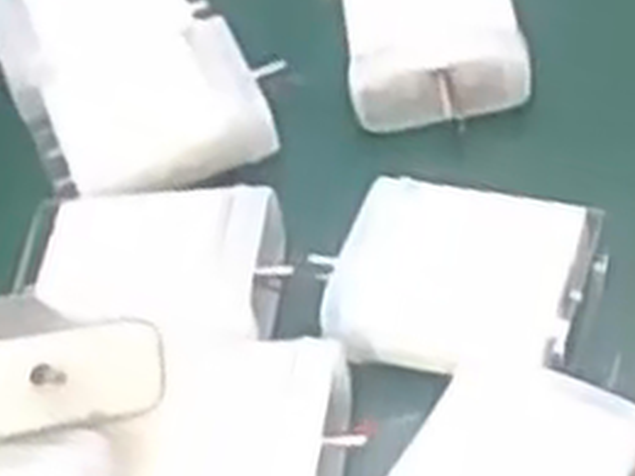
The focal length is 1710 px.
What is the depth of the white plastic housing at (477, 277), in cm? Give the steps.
Opposite edges: (332, 261), (582, 303)
Actual size ≈ 5.2 cm
Apparent size = sqrt((582 - 332)^2 + (303 - 261)^2) = 254 px
Distance from the camera = focal length * actual size / apparent size = 1710 * 5.2 / 254 = 35.0 cm
